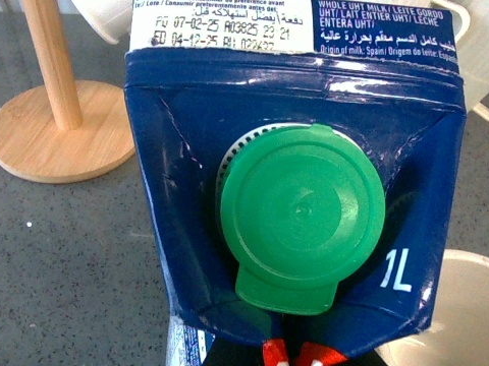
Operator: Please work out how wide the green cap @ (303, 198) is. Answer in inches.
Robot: 1.1 in
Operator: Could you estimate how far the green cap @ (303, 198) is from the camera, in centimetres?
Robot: 6.8 cm
